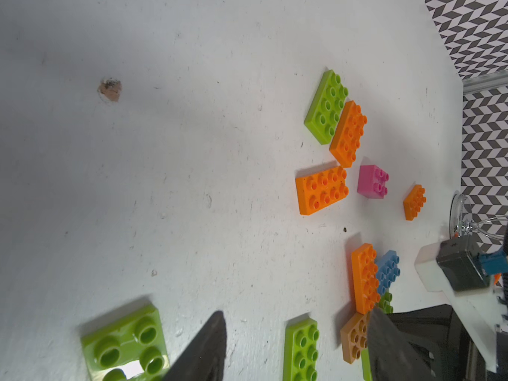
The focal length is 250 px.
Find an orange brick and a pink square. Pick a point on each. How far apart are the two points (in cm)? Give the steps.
Orange brick: pixel (349, 132), depth ≈ 26.7 cm
Pink square: pixel (372, 176), depth ≈ 29.1 cm
Difference in the image plane ≈ 5.4 cm
Depth difference = 29.1 - 26.7 = 2.4 cm
Distance = √(difference in the image plane² + depth difference²) = √(5.4² + 2.4²) = 5.9 cm
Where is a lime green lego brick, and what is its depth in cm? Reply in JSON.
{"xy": [125, 349], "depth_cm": 12.2}
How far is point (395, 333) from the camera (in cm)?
7.9
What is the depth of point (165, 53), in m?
0.147
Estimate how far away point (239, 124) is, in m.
0.184
